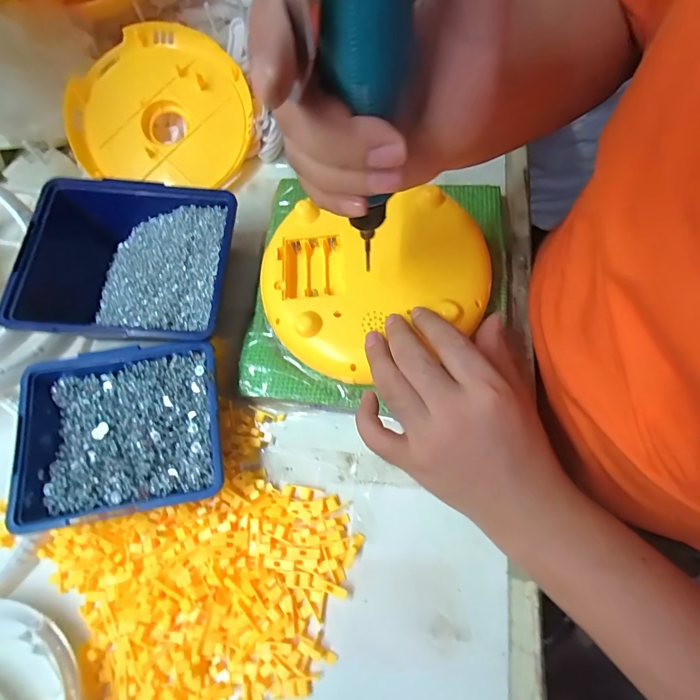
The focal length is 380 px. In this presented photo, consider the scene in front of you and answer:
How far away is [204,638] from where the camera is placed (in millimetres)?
260

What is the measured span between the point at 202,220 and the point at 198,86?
17.7cm

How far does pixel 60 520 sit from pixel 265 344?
18.5cm

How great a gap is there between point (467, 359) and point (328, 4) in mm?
174

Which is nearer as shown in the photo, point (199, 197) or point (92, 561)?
point (92, 561)

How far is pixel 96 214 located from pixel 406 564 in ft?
1.36

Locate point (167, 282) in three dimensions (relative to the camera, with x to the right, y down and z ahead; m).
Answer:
(-0.156, -0.058, 0.329)

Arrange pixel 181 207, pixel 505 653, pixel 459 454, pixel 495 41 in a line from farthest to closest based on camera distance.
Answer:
1. pixel 181 207
2. pixel 505 653
3. pixel 459 454
4. pixel 495 41

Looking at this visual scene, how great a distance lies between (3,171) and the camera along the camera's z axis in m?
0.43

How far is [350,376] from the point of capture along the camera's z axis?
0.28 metres

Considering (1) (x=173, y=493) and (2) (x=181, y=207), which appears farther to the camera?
(2) (x=181, y=207)

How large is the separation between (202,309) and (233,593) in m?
0.22

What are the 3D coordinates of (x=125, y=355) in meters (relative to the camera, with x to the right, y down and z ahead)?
(-0.175, 0.004, 0.298)

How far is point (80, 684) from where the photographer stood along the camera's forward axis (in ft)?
0.86

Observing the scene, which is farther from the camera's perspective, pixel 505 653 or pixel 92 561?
pixel 92 561

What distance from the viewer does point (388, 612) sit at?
26.5 centimetres

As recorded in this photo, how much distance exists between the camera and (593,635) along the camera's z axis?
209 millimetres

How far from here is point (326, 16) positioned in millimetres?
123

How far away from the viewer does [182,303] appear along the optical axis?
1.059 feet

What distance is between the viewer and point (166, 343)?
0.981 feet

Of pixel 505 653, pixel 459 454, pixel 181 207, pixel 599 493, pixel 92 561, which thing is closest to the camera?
pixel 459 454

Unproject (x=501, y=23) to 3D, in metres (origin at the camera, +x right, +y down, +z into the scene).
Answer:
(0.057, -0.124, 0.148)

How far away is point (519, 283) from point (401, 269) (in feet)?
0.40
